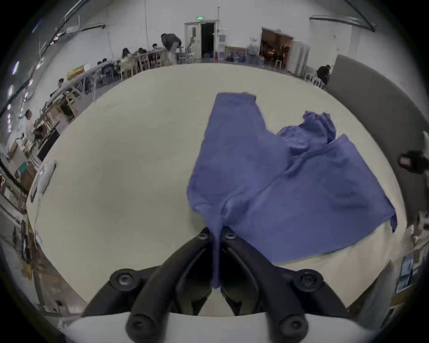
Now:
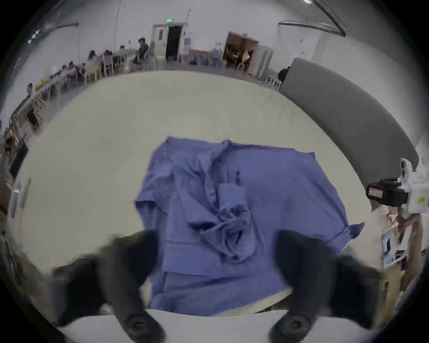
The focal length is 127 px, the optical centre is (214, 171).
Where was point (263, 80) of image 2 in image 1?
[302, 77]
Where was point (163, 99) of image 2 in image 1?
[216, 86]
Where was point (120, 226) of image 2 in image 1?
[174, 236]
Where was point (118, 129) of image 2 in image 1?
[167, 112]
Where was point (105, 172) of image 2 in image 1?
[152, 160]
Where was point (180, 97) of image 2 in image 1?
[234, 86]
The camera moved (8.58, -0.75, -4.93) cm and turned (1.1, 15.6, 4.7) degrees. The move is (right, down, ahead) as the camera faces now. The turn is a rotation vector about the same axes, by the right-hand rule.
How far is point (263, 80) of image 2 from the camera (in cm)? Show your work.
Same point in image 1: (302, 77)
Lens distortion: too large to triangulate
Depth ≈ 497.8 cm
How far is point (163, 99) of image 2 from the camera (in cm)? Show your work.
Same point in image 1: (216, 86)
Lens distortion: too large to triangulate
Depth ≈ 47.1 cm
